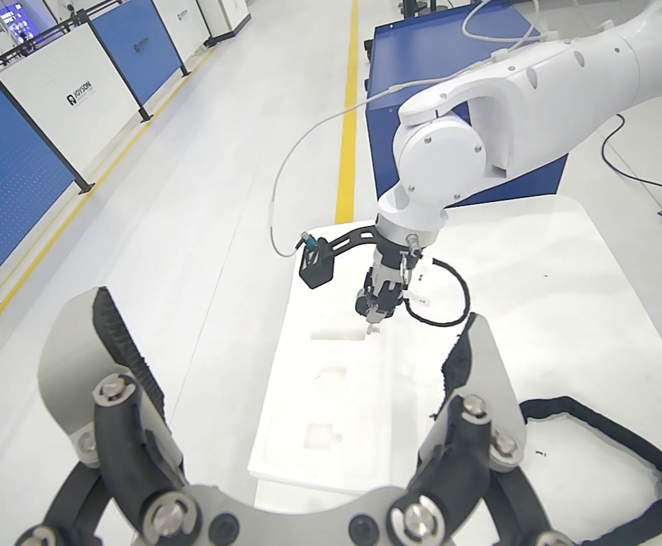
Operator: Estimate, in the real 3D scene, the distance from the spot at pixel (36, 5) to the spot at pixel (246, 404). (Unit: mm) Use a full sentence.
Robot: The Euclidean distance from the spot at pixel (36, 5) to the spot at pixel (246, 404) measures 7076 millimetres.
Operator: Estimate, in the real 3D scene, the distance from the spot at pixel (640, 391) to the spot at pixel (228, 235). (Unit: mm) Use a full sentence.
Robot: The Euclidean distance from the spot at pixel (640, 391) to the spot at pixel (228, 235) measures 1847 millimetres.
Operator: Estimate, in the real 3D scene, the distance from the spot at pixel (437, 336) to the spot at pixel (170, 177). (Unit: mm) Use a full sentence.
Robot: The Euclidean distance from the spot at pixel (437, 336) to the spot at pixel (170, 177) measures 2720 millimetres.
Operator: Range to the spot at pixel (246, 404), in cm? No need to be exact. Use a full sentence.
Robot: The z-distance from the camera to the spot at pixel (246, 404) is 121 centimetres.
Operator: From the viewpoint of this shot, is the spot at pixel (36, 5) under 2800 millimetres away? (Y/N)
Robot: N
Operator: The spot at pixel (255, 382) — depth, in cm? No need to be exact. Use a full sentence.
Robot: The estimated depth of the spot at pixel (255, 382) from the camera is 126 centimetres.
